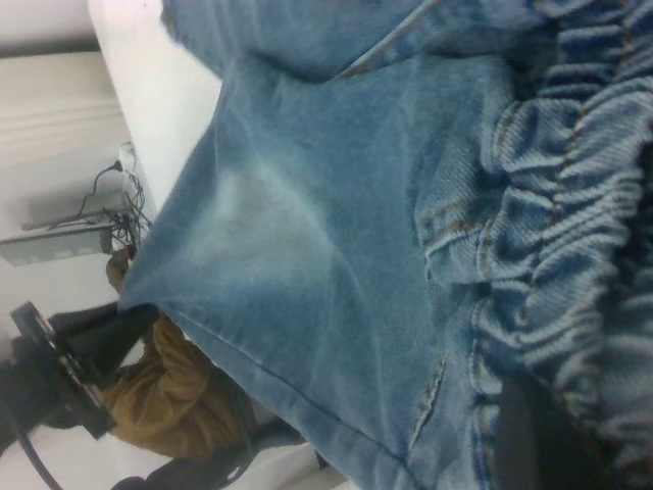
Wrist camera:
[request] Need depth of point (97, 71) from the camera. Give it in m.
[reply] about 1.167 m
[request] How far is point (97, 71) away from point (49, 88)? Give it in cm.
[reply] about 9.0 cm
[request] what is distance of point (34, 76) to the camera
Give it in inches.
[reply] about 44.0 in
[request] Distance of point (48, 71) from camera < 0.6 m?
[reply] no
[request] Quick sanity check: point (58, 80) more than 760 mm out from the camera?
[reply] yes
